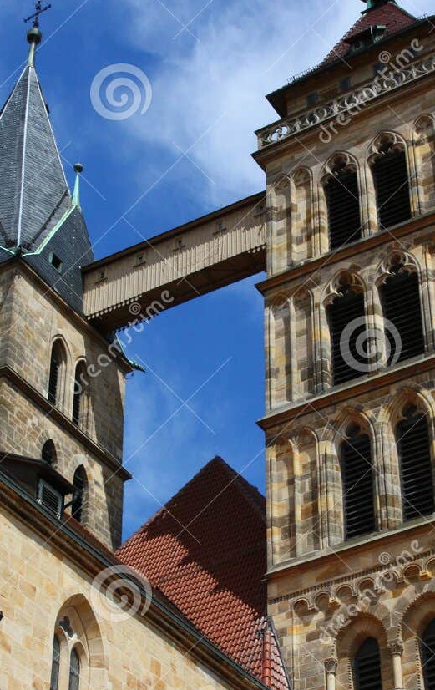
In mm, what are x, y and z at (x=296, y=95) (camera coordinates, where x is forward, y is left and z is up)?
(33125, -1748, 5449)

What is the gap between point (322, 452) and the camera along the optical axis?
26454 mm

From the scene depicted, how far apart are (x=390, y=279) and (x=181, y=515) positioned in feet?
20.4

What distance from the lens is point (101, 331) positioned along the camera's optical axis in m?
32.5

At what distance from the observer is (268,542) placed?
26.0 metres

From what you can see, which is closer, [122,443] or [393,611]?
[393,611]

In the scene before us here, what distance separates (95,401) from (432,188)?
27.2 ft

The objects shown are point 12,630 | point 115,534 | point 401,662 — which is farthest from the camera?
point 115,534

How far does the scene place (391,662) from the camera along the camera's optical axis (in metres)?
23.1

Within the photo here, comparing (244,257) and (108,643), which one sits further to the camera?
(244,257)

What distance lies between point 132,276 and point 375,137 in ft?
19.5

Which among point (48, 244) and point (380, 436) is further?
point (48, 244)

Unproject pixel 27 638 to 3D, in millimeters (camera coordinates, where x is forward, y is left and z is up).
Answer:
(18249, 2372, -3655)

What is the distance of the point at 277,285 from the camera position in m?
29.5

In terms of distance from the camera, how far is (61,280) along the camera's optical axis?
105ft

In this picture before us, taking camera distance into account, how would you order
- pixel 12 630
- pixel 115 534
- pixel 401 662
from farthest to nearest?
1. pixel 115 534
2. pixel 401 662
3. pixel 12 630

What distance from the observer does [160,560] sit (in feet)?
92.0

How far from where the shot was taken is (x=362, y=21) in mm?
35463

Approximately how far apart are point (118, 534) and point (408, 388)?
7.64 m

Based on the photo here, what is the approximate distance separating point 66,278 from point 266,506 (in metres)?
8.05

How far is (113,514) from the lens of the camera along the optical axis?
101 feet

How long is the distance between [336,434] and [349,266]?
153 inches

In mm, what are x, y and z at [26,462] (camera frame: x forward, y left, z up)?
(19603, 2538, -1554)
